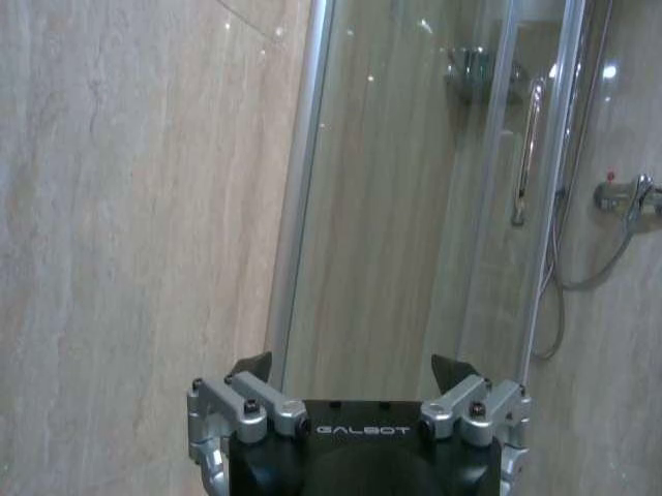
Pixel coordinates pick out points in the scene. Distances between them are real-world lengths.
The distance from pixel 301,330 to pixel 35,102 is 0.474 metres.
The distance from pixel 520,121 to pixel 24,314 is 0.667 metres.
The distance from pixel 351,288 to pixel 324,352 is 0.110 metres.
